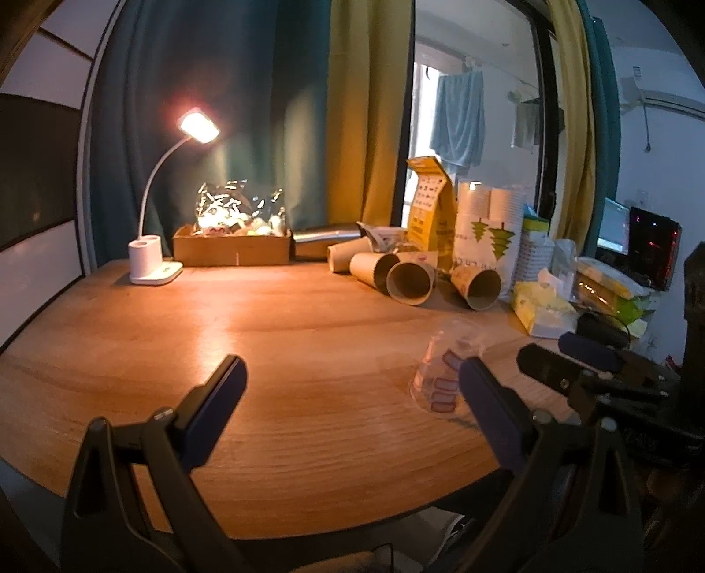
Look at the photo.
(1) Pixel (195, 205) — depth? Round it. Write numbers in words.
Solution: fifty centimetres
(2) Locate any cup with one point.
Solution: (445, 368)
